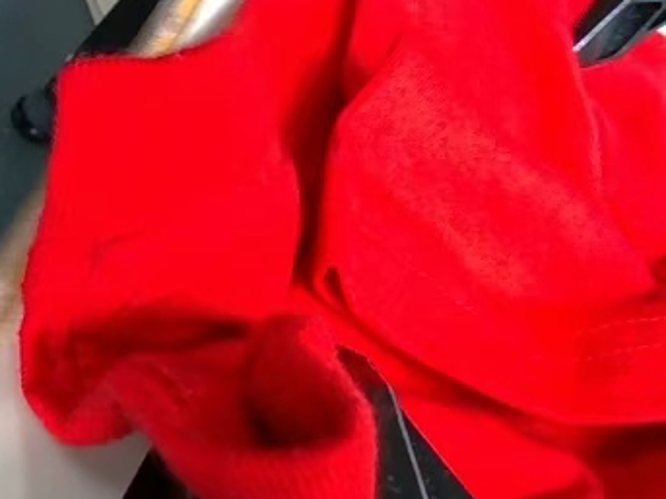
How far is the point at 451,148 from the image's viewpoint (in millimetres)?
119

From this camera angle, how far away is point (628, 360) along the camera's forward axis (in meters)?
0.124

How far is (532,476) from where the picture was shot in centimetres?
11.5

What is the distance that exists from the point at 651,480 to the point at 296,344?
0.071 metres

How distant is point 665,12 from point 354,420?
5.88 inches

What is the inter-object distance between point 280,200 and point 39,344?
0.036 m

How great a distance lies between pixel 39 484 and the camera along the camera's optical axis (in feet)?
0.275

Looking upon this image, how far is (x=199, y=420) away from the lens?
71mm

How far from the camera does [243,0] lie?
0.134 meters

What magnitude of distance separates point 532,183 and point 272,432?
72 mm

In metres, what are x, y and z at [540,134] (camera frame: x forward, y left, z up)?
(0.134, -0.034, 0.019)

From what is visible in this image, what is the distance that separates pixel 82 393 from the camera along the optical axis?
83 mm

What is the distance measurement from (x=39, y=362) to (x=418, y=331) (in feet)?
0.174

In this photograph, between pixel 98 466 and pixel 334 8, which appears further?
pixel 334 8

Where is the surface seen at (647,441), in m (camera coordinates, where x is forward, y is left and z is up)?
(0.124, -0.048, -0.030)

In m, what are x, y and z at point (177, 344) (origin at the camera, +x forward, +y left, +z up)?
(0.089, 0.019, -0.011)

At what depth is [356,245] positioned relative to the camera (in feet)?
0.353

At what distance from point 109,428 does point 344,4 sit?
0.281 feet

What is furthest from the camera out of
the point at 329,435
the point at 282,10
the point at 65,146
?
the point at 282,10

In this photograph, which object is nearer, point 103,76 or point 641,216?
point 103,76

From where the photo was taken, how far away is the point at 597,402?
0.119m

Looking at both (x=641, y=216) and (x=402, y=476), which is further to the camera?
(x=641, y=216)

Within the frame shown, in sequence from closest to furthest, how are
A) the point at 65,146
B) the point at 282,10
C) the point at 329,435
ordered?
the point at 329,435 < the point at 65,146 < the point at 282,10
